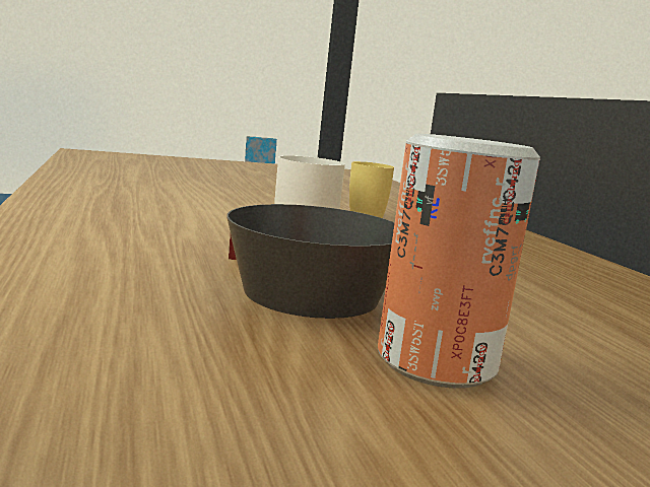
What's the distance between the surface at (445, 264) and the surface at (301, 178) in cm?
36.3cm
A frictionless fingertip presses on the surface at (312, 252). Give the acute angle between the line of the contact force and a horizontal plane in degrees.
15°
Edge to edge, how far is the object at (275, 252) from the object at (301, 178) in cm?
16.1cm
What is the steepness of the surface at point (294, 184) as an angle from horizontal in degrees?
90°
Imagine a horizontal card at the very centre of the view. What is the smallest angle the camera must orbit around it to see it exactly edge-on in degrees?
13°
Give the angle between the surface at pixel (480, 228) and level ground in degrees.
90°
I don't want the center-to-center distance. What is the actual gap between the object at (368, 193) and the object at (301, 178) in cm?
3.3cm
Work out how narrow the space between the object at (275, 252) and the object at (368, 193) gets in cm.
23.9cm
